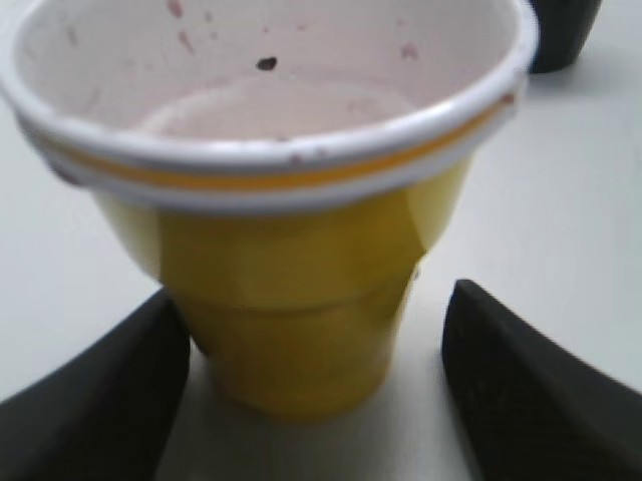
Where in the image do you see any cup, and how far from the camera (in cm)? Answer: column 292, row 252, 6.8 cm
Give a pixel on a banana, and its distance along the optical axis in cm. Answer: not found
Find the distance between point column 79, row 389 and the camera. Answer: 7.5 cm
